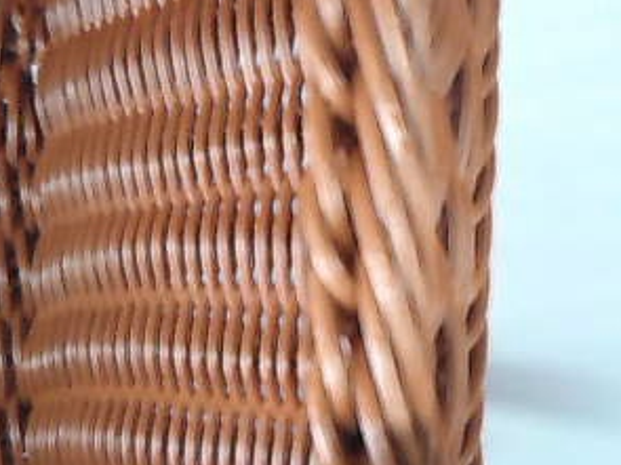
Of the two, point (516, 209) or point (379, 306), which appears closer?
point (379, 306)

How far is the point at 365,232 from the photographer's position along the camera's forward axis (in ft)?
0.377

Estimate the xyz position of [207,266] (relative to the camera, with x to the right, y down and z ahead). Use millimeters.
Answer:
(-23, 8, 214)

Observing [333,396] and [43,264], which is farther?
[43,264]

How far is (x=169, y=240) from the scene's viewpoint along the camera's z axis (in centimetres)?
22.4

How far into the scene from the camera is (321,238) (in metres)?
0.117

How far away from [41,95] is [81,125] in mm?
20

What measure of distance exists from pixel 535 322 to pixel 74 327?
0.117m

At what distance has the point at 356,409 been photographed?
0.374 feet

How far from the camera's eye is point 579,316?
8.91 inches

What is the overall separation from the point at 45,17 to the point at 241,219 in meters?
0.095

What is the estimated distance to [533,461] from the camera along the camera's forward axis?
224 millimetres

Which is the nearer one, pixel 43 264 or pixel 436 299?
pixel 436 299

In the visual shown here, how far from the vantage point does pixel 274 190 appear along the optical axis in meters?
0.202

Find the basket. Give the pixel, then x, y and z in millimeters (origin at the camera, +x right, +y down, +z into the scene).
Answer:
(106, 274), at (-51, 11, 240)

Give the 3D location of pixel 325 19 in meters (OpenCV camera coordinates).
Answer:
(0.002, -0.026, 0.119)

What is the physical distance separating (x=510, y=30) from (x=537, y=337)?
82mm

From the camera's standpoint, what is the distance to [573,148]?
0.237 meters
